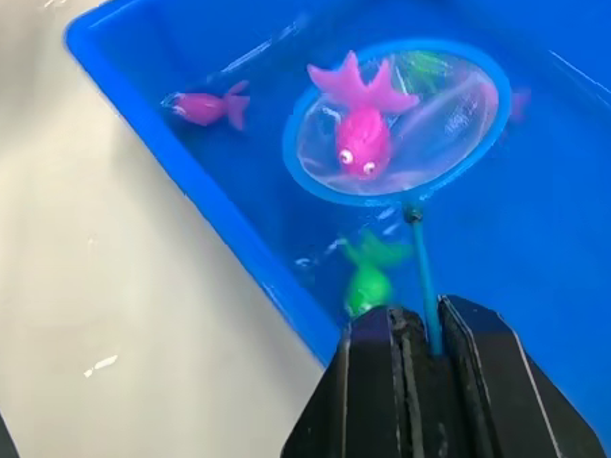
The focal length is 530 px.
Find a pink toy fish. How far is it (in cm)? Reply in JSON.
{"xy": [362, 137], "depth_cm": 17.6}
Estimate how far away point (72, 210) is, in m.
0.28
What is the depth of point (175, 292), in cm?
25.5
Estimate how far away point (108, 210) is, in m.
0.28
